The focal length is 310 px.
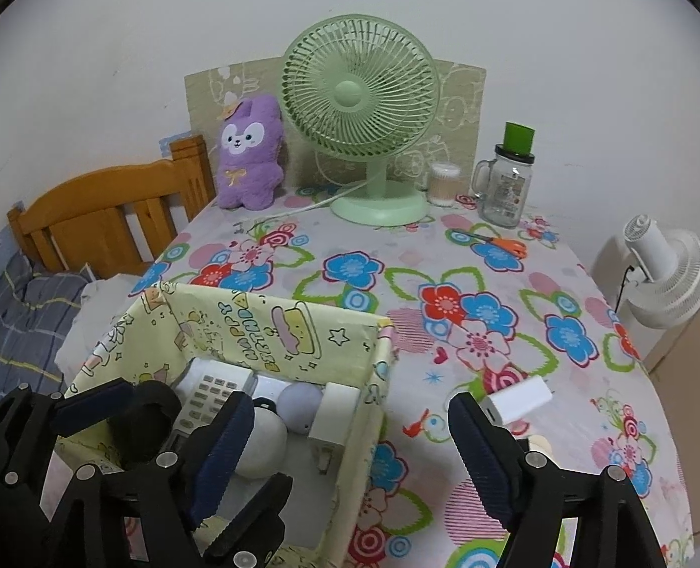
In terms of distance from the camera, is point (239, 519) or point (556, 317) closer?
point (239, 519)

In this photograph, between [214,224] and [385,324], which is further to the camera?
[214,224]

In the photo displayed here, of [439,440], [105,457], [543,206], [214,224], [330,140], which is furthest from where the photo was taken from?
[543,206]

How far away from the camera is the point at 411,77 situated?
0.30 m

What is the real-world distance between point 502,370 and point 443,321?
8.2 centimetres

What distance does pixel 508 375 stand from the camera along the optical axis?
257 millimetres

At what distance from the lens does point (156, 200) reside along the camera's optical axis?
1.987 ft

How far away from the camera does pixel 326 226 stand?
0.48 m

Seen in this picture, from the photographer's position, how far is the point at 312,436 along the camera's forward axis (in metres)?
0.17

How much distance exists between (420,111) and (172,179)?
0.53m

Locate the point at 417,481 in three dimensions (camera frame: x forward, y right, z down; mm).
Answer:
(186, 50, 142)

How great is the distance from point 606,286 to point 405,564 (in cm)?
95.6

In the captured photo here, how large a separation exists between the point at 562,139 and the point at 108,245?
117.0 centimetres

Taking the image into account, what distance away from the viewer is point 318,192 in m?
0.59

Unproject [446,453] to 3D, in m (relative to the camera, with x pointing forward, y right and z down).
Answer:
(0.202, 0.075, 0.129)

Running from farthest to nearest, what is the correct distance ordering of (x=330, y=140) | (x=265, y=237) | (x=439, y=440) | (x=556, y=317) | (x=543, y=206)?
(x=543, y=206), (x=265, y=237), (x=330, y=140), (x=556, y=317), (x=439, y=440)

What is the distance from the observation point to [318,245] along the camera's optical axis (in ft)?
1.43

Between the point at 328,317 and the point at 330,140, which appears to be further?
the point at 330,140

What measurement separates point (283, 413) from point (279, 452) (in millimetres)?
33

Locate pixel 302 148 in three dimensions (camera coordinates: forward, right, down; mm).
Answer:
(575, -94, -275)

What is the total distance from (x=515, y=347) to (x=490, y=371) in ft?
0.16

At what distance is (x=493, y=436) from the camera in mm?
78

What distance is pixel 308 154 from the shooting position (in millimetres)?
582
